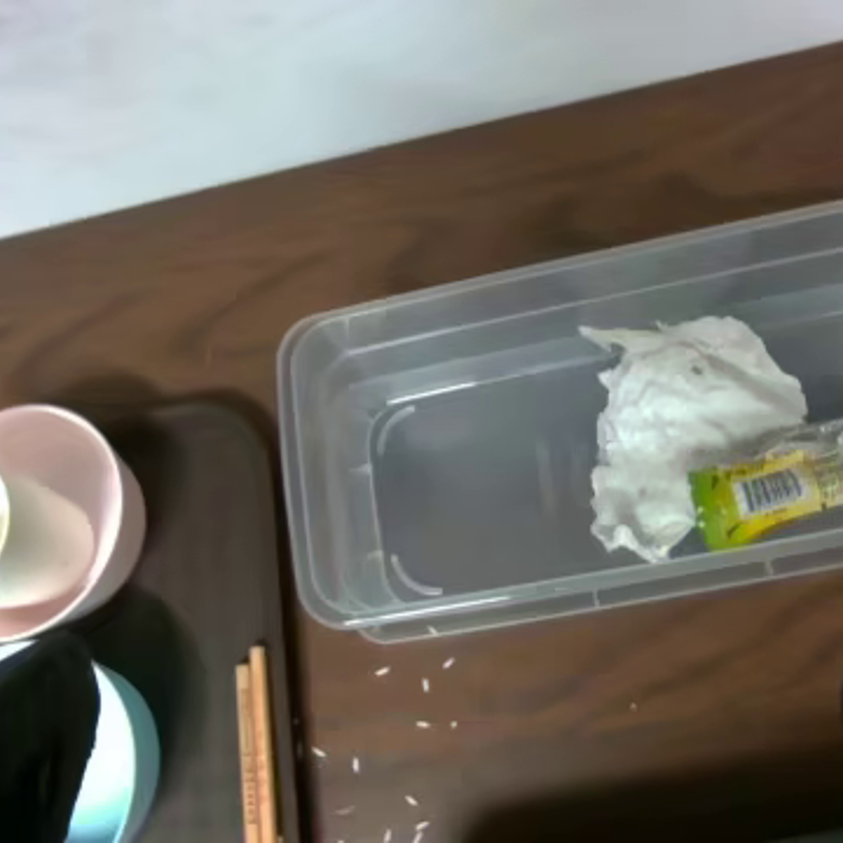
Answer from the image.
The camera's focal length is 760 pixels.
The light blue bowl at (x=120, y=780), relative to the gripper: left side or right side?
left
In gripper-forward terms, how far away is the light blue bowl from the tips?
7.6 inches
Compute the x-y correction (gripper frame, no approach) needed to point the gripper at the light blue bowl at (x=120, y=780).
6.6 inches left and 9.7 inches down
